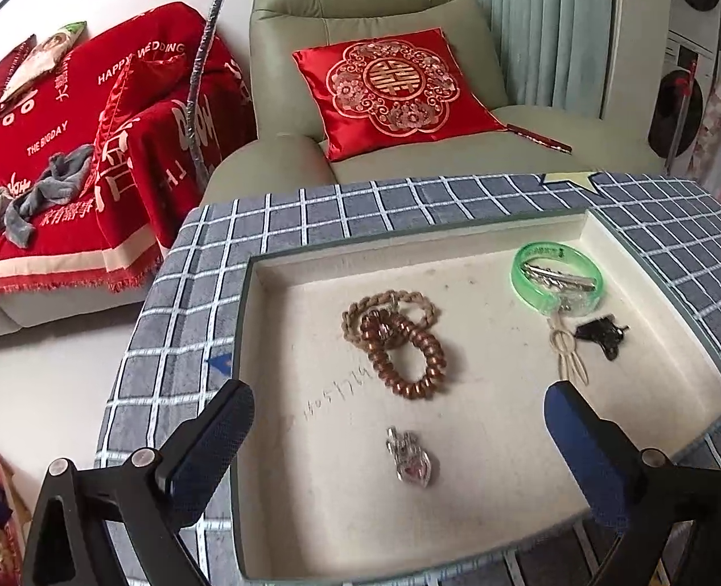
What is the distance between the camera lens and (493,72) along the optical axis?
2.896 ft

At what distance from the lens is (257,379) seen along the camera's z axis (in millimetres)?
204

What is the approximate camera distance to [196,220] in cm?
36.4

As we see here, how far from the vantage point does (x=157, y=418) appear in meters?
0.198

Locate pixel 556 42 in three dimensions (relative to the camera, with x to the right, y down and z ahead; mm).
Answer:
(555, -743, 719)

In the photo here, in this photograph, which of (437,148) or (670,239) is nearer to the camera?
(670,239)

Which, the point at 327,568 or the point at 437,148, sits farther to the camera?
the point at 437,148

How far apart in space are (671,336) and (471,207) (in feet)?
0.735

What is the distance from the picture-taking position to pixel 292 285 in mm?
267

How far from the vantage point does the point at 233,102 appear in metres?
1.058

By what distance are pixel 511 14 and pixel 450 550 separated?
136.6 cm

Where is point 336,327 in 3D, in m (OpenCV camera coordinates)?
(-0.016, 0.023, 0.234)

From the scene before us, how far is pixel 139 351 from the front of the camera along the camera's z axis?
0.234 meters

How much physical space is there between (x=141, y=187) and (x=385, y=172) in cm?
51.5

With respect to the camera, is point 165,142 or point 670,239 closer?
point 670,239

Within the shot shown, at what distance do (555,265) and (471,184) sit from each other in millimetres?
153

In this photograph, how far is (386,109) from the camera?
2.251ft

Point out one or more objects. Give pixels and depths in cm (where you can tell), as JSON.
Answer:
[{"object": "red cover", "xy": [82, 132]}, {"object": "silver pendant", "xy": [411, 462], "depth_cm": 16.4}, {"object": "green bangle", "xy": [557, 269]}, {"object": "red cushion", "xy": [395, 92], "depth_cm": 69.1}, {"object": "twisted beige bracelet", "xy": [378, 302]}, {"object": "gooseneck stand", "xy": [204, 37], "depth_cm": 45.7}]
